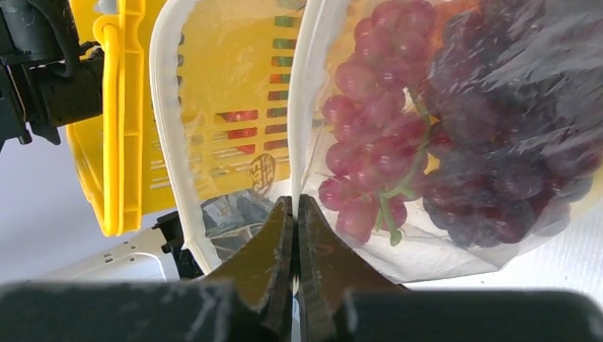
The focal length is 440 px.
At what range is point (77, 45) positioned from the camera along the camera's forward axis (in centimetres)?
37.5

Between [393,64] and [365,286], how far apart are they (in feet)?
0.367

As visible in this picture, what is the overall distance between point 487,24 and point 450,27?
0.015 meters

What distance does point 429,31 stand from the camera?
169mm

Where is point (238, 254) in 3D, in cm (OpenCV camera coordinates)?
(-1.4, 1.7, 9.4)

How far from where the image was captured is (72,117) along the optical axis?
38.7 centimetres

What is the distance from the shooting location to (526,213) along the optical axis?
0.188 m

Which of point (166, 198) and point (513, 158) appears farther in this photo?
point (166, 198)

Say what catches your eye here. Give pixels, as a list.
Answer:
- zipper strip (308, 107)

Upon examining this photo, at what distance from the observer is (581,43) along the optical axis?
0.173 metres

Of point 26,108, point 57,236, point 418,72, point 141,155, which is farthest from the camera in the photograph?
point 57,236

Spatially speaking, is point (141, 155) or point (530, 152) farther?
point (141, 155)

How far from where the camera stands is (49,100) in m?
0.372

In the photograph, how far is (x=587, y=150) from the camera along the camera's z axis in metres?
0.183

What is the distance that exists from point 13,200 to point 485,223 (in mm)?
867

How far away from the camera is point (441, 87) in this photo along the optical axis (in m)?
0.176

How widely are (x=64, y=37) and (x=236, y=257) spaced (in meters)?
0.351

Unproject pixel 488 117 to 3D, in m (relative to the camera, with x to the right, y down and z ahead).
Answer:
(0.076, -0.022, 0.179)
